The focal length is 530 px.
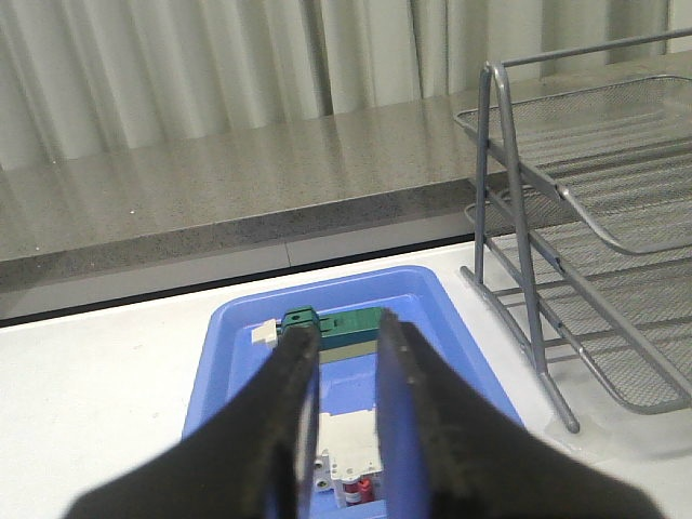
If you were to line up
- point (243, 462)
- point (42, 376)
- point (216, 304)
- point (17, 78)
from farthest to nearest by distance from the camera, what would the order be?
1. point (17, 78)
2. point (216, 304)
3. point (42, 376)
4. point (243, 462)

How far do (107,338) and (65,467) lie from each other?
207 mm

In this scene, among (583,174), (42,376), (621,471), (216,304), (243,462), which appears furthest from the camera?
(216,304)

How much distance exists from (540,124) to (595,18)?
2.592ft

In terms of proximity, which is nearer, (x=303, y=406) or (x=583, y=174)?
(x=303, y=406)

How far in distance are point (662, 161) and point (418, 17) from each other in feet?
2.687

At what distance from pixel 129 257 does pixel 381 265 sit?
0.333 m

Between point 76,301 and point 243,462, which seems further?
point 76,301

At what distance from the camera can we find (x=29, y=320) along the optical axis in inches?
28.63

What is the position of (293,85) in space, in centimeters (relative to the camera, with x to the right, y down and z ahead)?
(-12.3, -34.4, 122.4)

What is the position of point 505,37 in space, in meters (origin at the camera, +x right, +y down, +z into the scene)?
(0.367, -0.458, 1.234)

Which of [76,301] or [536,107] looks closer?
[536,107]

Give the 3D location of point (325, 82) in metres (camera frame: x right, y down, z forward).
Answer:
(-0.049, -0.357, 1.242)

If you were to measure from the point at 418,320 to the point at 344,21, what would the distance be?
2.701 feet

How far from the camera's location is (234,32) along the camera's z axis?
1.141 meters

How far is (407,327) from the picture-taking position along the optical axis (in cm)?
11.2

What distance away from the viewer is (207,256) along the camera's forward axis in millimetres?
715

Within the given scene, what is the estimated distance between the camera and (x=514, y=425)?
78 millimetres

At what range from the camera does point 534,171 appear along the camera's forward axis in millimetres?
397

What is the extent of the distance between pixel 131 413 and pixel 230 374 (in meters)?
0.099

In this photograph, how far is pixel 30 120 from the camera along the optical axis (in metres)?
1.198

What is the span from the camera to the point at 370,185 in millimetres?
734

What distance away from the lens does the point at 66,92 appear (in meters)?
1.164
